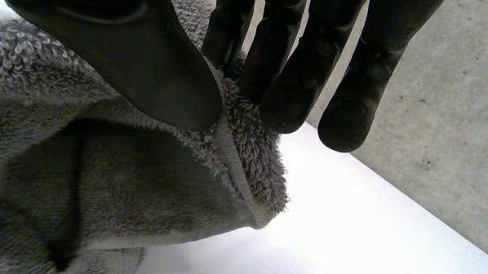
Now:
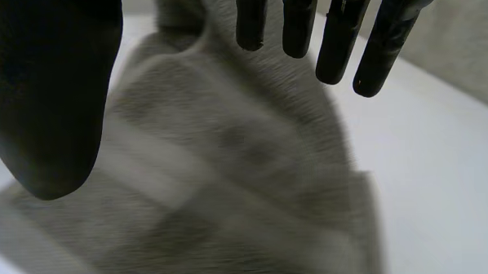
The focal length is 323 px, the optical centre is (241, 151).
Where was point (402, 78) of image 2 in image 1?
[319, 153]
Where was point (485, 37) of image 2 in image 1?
[389, 125]
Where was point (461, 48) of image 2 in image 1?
[371, 132]
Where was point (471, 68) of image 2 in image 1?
[379, 150]
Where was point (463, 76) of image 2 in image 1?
[374, 157]
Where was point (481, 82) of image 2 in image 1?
[387, 164]
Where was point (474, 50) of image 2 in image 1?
[381, 135]
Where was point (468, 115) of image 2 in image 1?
[374, 193]
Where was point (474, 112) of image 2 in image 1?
[379, 191]
